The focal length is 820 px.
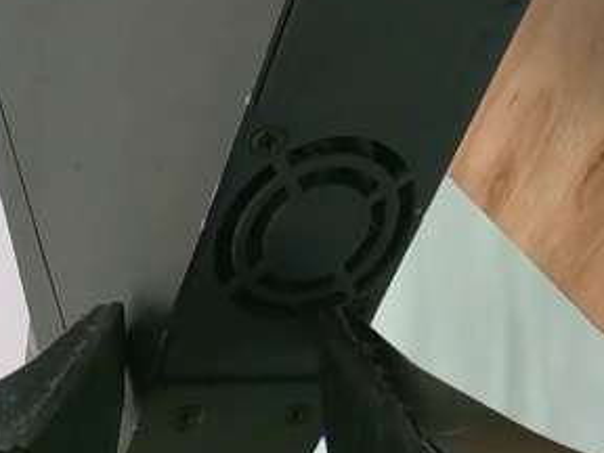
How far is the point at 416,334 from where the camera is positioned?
0.56 m

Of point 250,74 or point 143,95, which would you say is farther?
point 143,95

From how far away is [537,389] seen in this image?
0.47 m

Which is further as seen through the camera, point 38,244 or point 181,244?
point 38,244

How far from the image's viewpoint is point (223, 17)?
0.13 m

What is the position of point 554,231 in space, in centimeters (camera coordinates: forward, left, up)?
(45.8, -13.6, -0.2)

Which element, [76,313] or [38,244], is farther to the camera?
[38,244]

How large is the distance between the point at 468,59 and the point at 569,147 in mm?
342

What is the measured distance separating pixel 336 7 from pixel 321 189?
1.25 inches

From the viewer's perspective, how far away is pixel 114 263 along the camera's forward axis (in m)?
0.16

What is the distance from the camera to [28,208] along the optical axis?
0.727 ft

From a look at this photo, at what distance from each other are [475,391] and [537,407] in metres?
0.05

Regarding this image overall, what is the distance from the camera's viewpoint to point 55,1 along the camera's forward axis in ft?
0.71

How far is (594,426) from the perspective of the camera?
43.7 cm

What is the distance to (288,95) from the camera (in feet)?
0.40

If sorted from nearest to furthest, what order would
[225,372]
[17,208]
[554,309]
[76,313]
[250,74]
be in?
[250,74]
[225,372]
[76,313]
[17,208]
[554,309]

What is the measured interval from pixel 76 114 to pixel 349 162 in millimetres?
87

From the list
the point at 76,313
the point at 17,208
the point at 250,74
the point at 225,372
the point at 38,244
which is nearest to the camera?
the point at 250,74

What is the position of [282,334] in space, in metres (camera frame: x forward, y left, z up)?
(0.151, 0.004, -0.019)

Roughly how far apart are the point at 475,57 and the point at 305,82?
0.03 m

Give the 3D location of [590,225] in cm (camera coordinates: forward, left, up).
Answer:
(43.9, -14.8, 0.1)

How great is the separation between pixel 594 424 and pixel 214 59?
14.52 inches

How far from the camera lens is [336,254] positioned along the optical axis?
0.14 meters
